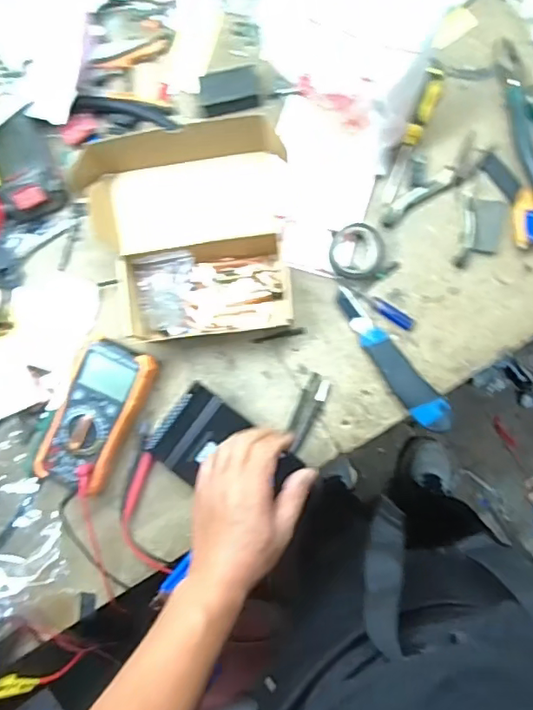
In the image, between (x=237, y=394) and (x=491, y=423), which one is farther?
(x=491, y=423)

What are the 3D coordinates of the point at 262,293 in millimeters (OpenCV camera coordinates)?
(-5, -71, 635)

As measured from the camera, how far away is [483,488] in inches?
51.06

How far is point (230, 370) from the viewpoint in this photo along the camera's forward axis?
0.65m

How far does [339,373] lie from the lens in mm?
634

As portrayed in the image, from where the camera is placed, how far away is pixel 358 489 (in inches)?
51.84

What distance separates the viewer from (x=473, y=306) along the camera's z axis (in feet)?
2.05

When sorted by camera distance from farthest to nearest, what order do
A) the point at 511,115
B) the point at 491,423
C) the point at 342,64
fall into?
1. the point at 491,423
2. the point at 511,115
3. the point at 342,64

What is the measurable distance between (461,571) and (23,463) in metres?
0.49

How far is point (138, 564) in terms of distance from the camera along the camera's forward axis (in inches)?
25.45

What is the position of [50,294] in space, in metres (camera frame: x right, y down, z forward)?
(-0.260, -0.073, 0.658)

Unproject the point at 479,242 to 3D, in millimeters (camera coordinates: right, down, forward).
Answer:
(240, -127, 616)

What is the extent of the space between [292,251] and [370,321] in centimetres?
12.3

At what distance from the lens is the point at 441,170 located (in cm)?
62.6

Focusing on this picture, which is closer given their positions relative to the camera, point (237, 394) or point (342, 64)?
point (342, 64)

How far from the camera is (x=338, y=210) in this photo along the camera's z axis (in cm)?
64.0

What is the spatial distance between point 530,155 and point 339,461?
0.88 metres

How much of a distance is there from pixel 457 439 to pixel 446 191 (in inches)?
32.75

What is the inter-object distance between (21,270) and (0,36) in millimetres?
269

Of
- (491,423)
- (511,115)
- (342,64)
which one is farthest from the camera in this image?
(491,423)

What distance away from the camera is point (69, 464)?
2.031 ft

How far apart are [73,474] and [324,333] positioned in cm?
32.8

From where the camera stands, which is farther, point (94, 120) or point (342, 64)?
point (94, 120)
